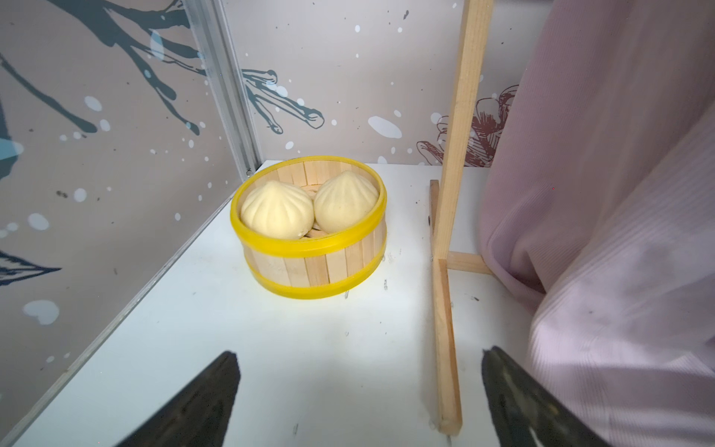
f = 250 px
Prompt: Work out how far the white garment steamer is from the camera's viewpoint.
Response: No white garment steamer in view

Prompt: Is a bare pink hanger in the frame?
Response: Nope

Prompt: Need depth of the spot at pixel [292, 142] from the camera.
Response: 19.6 inches

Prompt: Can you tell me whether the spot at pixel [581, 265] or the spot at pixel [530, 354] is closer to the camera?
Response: The spot at pixel [581, 265]

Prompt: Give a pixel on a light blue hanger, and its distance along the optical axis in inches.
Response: Can't see any light blue hanger

